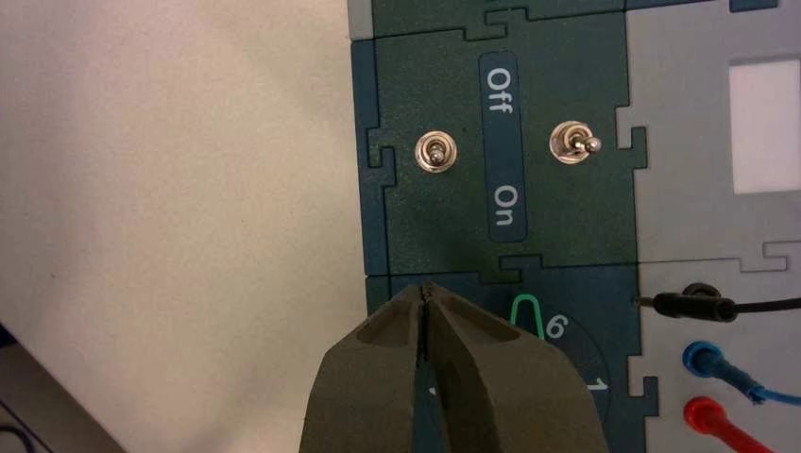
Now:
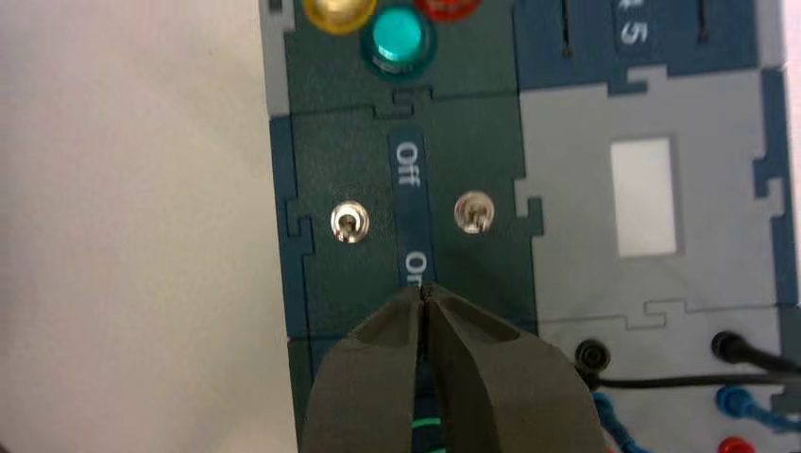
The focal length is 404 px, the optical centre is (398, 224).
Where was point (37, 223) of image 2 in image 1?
[99, 171]
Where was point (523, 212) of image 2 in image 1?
[626, 143]
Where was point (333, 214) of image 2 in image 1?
[418, 144]
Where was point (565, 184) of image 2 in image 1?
[674, 112]
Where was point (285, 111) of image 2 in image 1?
[368, 34]
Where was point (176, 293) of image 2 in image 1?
[233, 244]
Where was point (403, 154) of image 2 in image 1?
[495, 79]
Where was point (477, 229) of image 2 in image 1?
[574, 161]
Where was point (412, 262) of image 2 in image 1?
[501, 196]
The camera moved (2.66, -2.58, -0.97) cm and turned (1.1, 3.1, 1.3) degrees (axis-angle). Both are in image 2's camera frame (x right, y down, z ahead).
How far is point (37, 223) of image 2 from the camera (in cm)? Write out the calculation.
In image 1: (99, 171)
Lens distortion: small
Without the rotation = (99, 171) rotated by (-1.1, -3.1, -1.3) degrees = (63, 184)
Disparity in y = 184 - 223 = -39 px
Pixels from centre = 184 - 224 = -40 px
Depth = (focal length * move down - pixels from centre * move ahead) / disparity = (404 * (-2.58) - (-40) * (-0.97)) / (-39) = (-1042.32 - 38.8) / (-39) = -1081.12 / (-39) = 27.7 cm
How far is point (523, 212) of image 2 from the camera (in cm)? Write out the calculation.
In image 1: (626, 143)
Lens distortion: small
Without the rotation = (626, 143) rotated by (-1.1, -3.1, -1.3) degrees = (596, 148)
Disparity in x = 596 - 523 = 73 px
Pixels from centre = 596 - 398 = 198 px
Depth = (focal length * move right - pixels from centre * move ahead) / disparity = (404 * 2.66 - 198 * (-0.97)) / 73 = (1074.64 - (-192.06)) / 73 = 1266.7 / 73 = 17.4 cm
